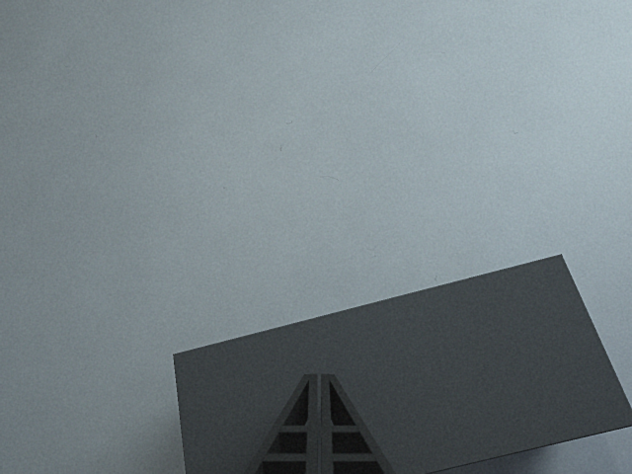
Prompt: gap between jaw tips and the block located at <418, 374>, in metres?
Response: I estimate 0.026m.

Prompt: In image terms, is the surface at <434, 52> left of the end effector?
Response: No.

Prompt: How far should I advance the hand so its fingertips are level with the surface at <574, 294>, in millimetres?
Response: About 11mm along the axis.

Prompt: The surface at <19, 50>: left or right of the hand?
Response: Pretty sure it's left.

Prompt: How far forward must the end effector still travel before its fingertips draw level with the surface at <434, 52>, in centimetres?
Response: I'd say 12.6cm.

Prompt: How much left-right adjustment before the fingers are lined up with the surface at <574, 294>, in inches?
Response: That's 2.6in right.

